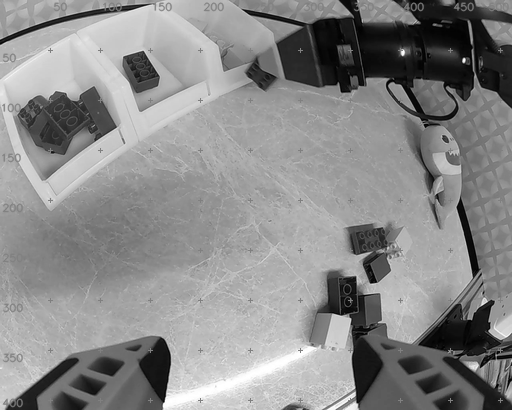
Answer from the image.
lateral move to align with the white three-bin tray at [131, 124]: left: 11.2 cm
